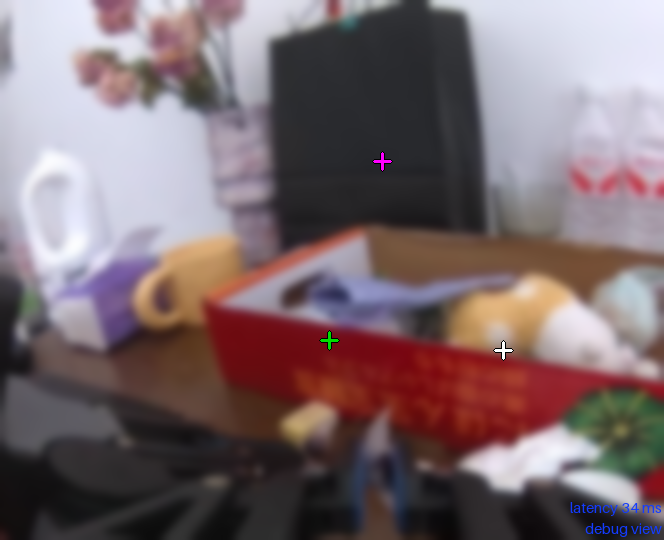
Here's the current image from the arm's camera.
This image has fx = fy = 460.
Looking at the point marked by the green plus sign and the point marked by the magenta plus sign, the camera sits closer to the point marked by the green plus sign.
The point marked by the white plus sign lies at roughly two hundred ninety-four millimetres from the camera.
